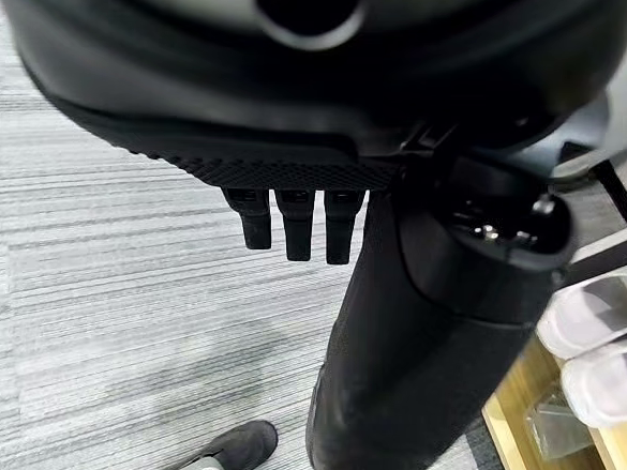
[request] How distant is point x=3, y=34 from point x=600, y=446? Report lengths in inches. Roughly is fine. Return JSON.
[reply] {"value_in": 48}
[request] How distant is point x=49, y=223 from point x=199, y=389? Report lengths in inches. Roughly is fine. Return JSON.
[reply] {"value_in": 15}
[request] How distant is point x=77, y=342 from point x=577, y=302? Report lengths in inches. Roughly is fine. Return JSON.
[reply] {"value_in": 28}
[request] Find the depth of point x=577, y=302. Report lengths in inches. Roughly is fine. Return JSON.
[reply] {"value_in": 16}
